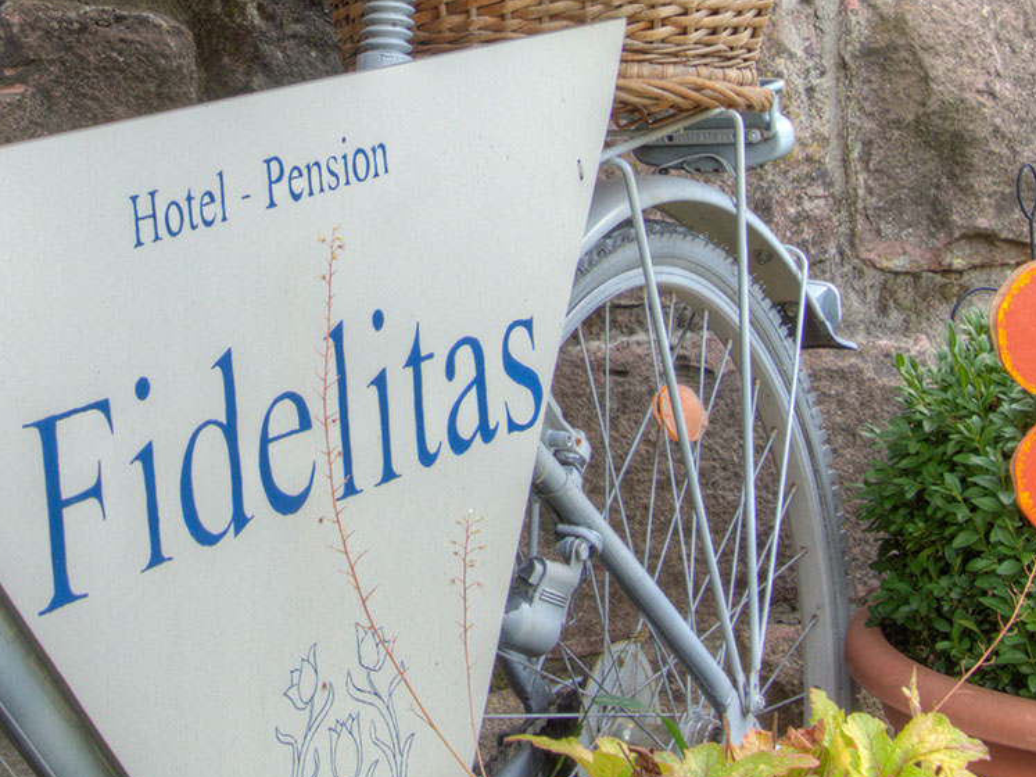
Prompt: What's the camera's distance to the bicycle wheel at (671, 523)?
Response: 1.93 metres

